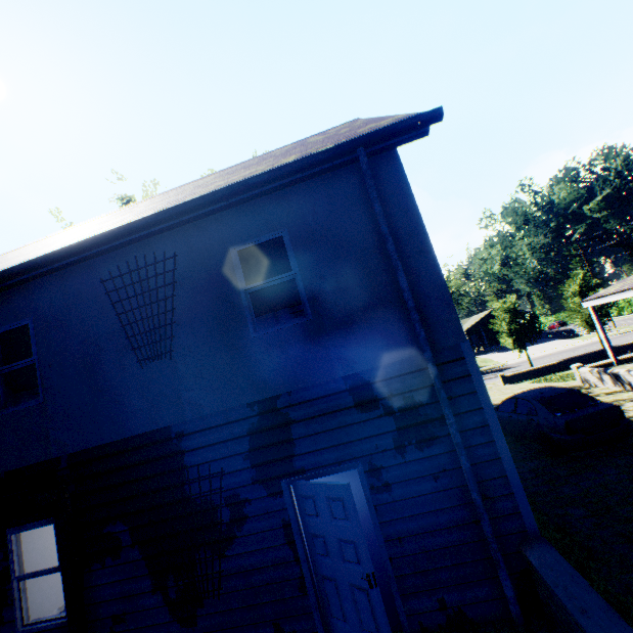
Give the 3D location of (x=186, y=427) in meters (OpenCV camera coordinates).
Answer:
(-2.10, 1.79, 5.28)

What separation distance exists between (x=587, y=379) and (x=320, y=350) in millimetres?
17211

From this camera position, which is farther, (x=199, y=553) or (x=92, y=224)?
(x=92, y=224)

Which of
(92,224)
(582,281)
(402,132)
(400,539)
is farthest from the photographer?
(582,281)

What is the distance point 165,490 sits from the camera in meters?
5.20

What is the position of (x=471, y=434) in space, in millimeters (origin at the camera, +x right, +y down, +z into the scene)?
(2167, 1637, 4599)

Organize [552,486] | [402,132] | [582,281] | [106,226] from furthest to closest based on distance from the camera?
1. [582,281]
2. [552,486]
3. [106,226]
4. [402,132]

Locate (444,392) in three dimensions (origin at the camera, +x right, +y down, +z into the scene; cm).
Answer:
(179, 106, 461)

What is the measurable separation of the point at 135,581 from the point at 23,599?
2.14m

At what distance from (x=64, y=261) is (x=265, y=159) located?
5585mm

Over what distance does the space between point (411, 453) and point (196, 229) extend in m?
4.99

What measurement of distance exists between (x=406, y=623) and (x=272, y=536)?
209 centimetres

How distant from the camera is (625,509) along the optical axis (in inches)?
255

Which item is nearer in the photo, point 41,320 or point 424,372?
point 424,372

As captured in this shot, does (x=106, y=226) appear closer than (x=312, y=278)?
No

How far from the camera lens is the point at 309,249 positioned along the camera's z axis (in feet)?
17.4

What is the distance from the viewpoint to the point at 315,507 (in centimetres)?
463

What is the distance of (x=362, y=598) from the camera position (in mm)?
4153

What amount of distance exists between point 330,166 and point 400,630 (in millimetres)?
6901

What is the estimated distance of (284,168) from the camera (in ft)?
16.7

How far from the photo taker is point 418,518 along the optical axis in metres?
4.58

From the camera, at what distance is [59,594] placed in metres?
7.75

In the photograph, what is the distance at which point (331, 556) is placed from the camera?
446cm
